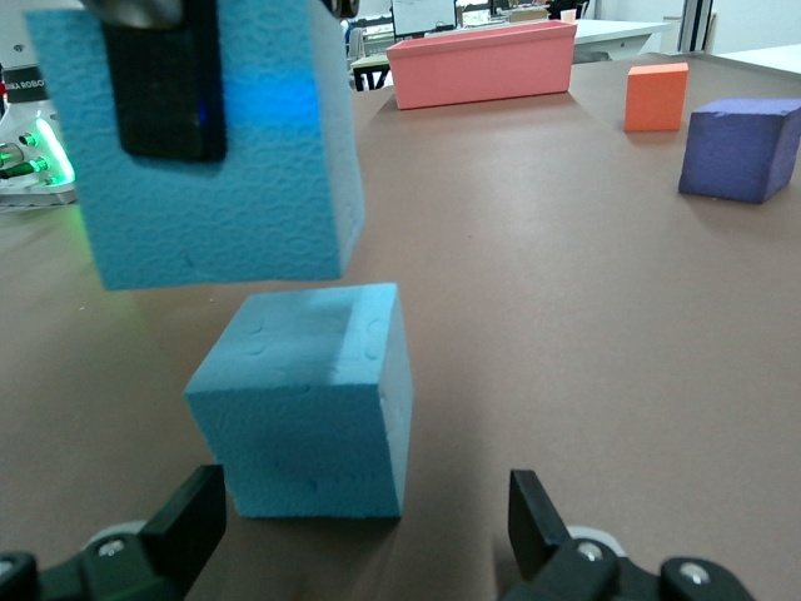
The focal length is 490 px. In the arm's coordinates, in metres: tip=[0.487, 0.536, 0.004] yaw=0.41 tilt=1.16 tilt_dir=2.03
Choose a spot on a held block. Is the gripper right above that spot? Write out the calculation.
Held block: pixel (252, 188)
Where the gripper would land: (371, 478)
Gap right in the image ≈ -0.011 m
Gap up in the image ≈ 0.000 m
Image right, in the arm's axes = (cos(yaw), sin(yaw)) = (cos(0.41), sin(0.41)) = (0.917, 0.399)
Image up, in the arm's axes = (-sin(yaw), cos(yaw)) = (-0.399, 0.917)
Move = gap right × image right + gap up × image up = -0.011 × (0.917, 0.399) + 0.000 × (-0.399, 0.917) = (-0.010, -0.004) m
New position = tip + move = (0.487, 0.536) + (-0.010, -0.004) = (0.477, 0.532) m
Length of the move = √((-0.010)² + (-0.004)²) = 0.011 m
Lined up (within 0.02 m)? 0.011 < 0.02, so yes
